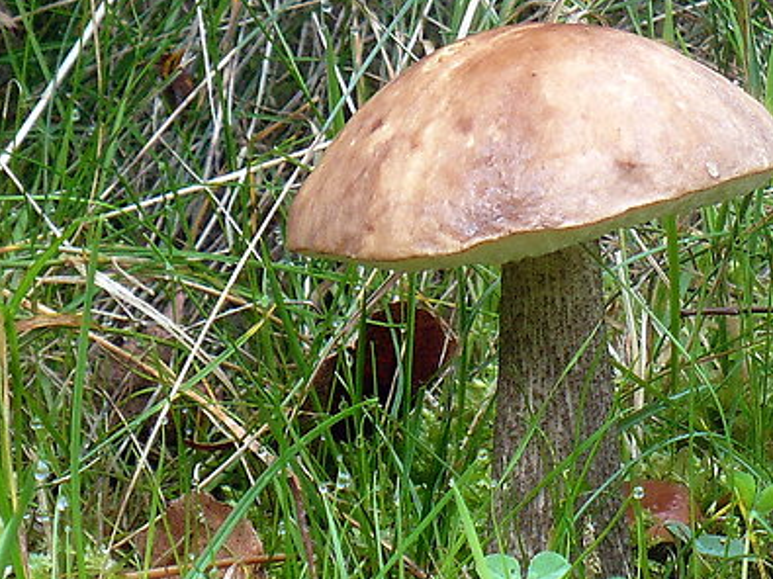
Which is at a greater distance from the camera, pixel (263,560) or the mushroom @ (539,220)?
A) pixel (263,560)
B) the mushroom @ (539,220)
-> A
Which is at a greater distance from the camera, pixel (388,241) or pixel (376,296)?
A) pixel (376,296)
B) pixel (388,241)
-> A
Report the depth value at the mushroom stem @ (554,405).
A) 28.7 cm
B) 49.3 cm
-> B
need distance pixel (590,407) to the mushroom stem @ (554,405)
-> 1.1 cm
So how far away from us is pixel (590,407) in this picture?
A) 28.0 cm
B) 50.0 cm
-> B
